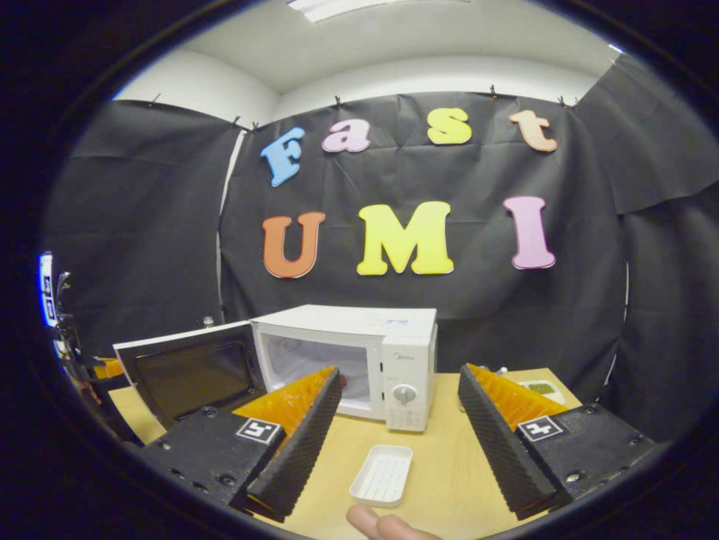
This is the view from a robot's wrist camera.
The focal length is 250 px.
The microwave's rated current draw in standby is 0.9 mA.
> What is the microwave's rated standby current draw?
The microwave's rated standby current draw is 0.9 mA.
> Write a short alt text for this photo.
A wide-angle view of two gripper jaws over a wooden table in front of a dark curtain with colourful letters.
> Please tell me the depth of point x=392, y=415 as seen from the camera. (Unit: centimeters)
Around 39.1 cm.
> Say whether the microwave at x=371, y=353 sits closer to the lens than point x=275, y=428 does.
Nope.
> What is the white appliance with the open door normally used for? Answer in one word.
Heating
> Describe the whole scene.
A white microwave stands on a light wooden table with its door open, and a small white dish sits in front of it. Two black and orange gripper jaws reach in from the sides, and some fingertips show at the bottom. Behind the table, black curtains carry colourful letters reading "Fast UMI".
